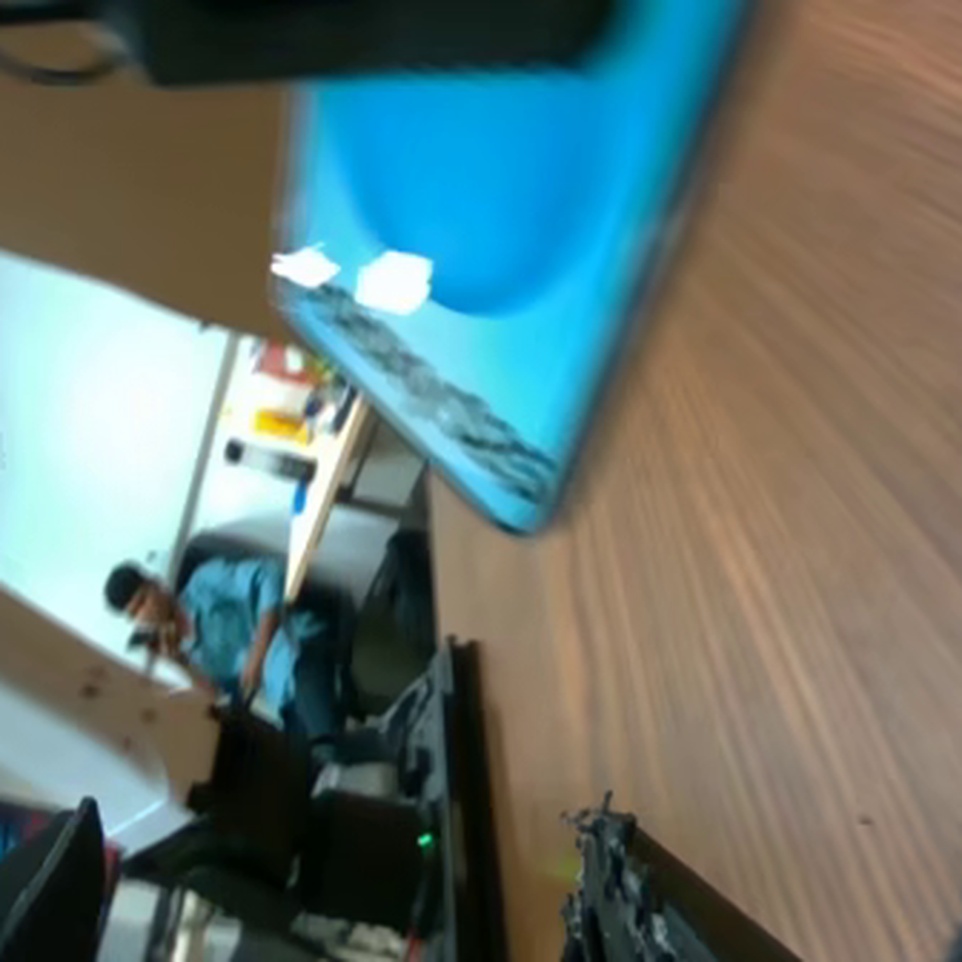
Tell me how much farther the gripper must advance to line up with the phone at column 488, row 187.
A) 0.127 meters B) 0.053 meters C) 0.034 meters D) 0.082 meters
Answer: B)
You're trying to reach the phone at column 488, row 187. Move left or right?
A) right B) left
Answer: A)
